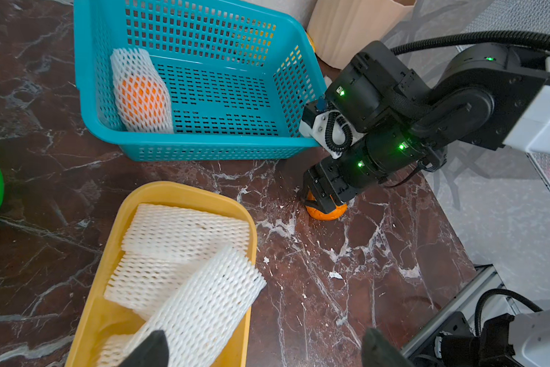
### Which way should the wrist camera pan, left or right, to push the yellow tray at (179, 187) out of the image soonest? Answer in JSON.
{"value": "right"}

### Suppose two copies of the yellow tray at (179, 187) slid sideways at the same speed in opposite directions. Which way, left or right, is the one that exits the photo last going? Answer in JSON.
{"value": "right"}

